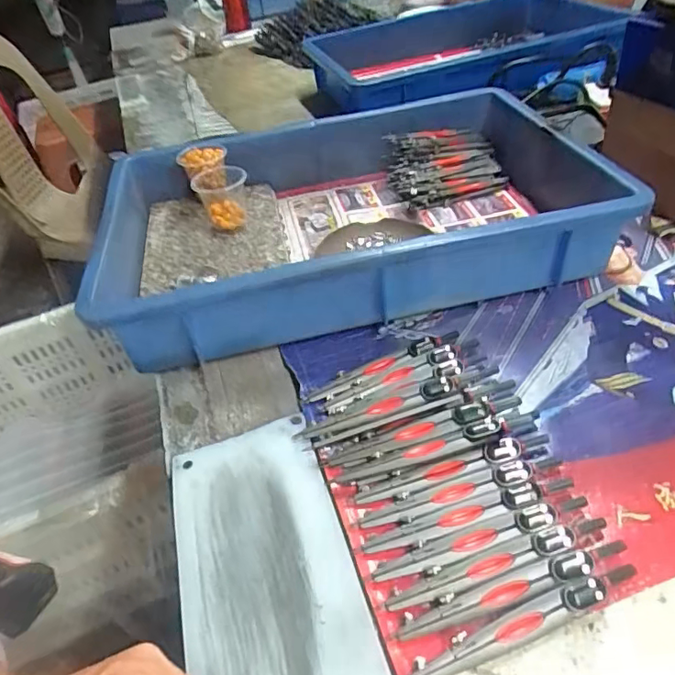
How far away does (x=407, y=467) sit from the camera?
325mm

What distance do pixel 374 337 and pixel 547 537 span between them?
0.199 meters

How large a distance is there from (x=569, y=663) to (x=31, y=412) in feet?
2.668

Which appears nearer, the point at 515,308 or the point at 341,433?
the point at 341,433

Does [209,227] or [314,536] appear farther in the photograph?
[209,227]

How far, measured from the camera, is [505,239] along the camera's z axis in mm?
394

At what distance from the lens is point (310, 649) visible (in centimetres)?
26.0

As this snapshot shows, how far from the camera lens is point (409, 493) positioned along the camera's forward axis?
315 millimetres

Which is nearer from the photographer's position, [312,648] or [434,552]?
[312,648]

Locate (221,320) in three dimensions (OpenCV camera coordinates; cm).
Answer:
(-8.7, -1.3, 39.5)

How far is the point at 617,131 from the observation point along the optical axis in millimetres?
526

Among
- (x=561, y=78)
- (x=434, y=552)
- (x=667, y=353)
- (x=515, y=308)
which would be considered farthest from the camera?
(x=561, y=78)

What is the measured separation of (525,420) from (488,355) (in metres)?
0.065

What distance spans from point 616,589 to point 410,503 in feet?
0.367

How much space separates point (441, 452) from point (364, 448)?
4.8 cm

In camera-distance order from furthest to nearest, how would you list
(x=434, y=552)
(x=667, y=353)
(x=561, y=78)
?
1. (x=561, y=78)
2. (x=667, y=353)
3. (x=434, y=552)

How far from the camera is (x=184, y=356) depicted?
41.7 centimetres

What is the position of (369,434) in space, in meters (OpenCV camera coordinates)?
(0.020, 0.062, 0.341)

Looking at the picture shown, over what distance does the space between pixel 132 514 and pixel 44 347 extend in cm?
32.1

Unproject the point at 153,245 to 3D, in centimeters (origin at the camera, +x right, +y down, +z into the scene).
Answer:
(-18.1, -9.1, 51.9)

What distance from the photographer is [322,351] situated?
0.424 m

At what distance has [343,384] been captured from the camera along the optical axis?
15.17 inches

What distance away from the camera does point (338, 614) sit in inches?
10.61
